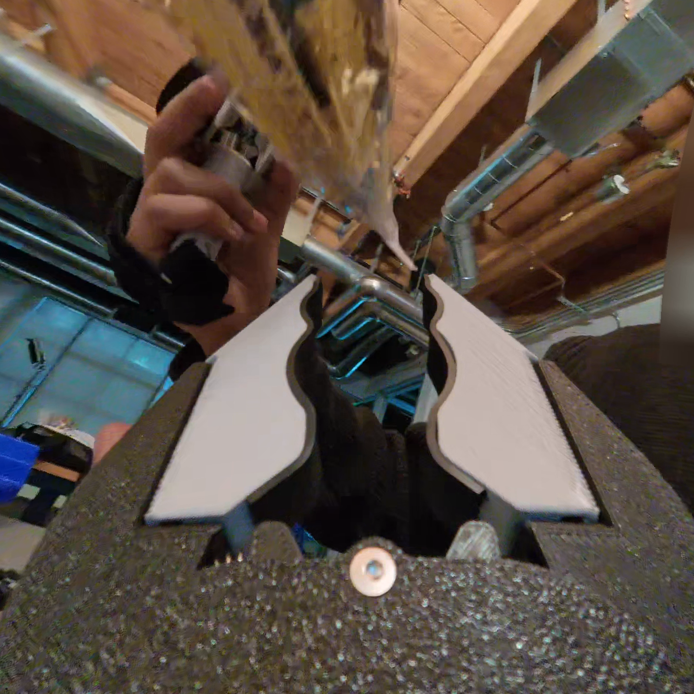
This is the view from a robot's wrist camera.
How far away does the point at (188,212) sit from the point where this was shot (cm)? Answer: Close to 20 centimeters.
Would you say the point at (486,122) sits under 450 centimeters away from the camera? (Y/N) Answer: Y
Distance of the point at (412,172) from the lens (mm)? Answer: Its depth is about 2615 millimeters.
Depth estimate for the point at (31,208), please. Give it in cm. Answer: About 444 centimeters from the camera.
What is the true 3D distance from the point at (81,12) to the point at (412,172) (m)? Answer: It's about 2.52 meters.
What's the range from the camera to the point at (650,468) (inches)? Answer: I'd estimate 3 inches.
